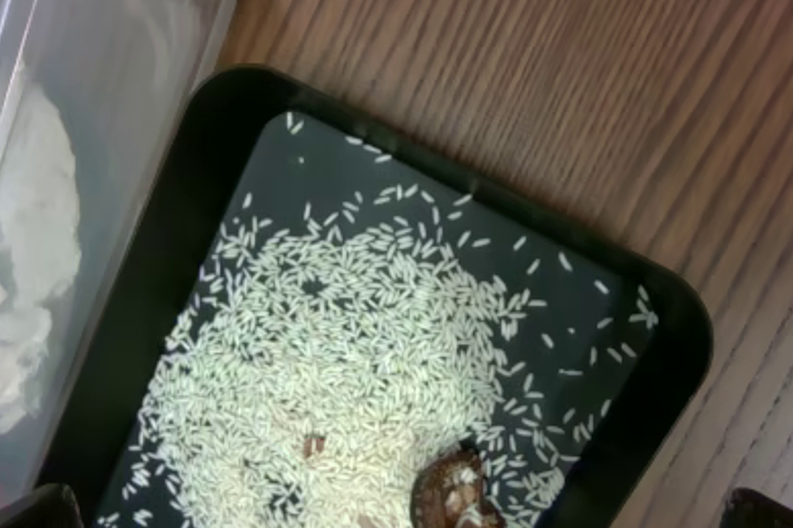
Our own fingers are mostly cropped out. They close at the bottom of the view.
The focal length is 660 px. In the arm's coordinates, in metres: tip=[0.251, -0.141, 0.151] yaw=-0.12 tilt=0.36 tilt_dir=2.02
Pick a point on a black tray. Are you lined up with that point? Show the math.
Black tray: pixel (249, 100)
Where the gripper would land: (482, 321)
Error right in the image ≈ -0.084 m
Error up in the image ≈ 0.081 m
Image right, in the arm's axes = (cos(yaw), sin(yaw)) = (cos(-0.12), sin(-0.12)) = (0.993, -0.120)
Image up, in the arm's axes = (-sin(yaw), cos(yaw)) = (0.120, 0.993)
Move = error right × image right + error up × image up = -0.084 × (0.993, -0.120) + 0.081 × (0.120, 0.993) = (-0.074, 0.091) m
Goal = tip + move = (0.251, -0.141) + (-0.074, 0.091) = (0.177, -0.050) m
Distance to move = √((-0.074)² + 0.091²) = 0.117 m
Lined up (within 0.02 m)? 0.117 ≥ 0.02, so no
